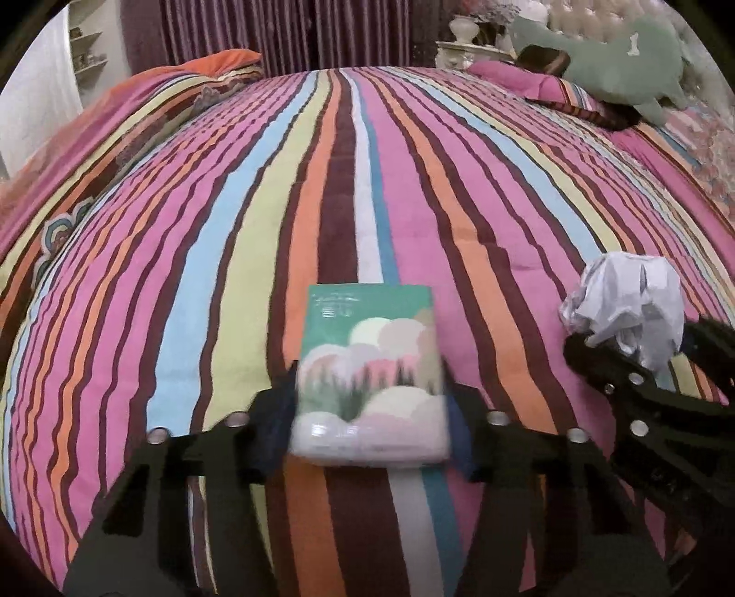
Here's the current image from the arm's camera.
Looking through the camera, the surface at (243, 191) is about 20 centimeters away.
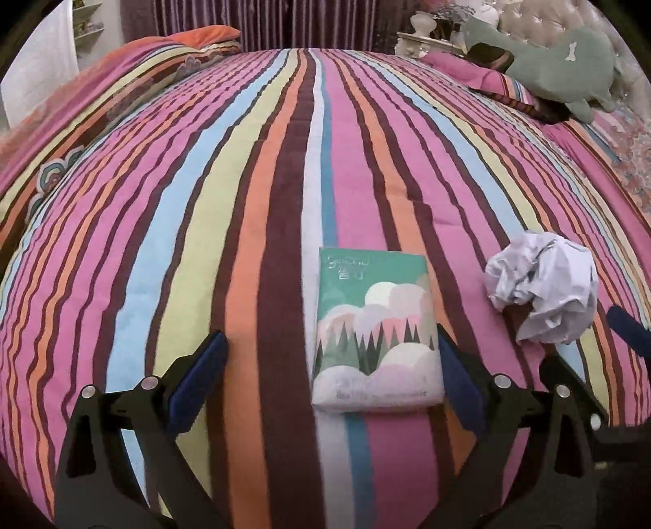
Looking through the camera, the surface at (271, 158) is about 19 centimeters away.
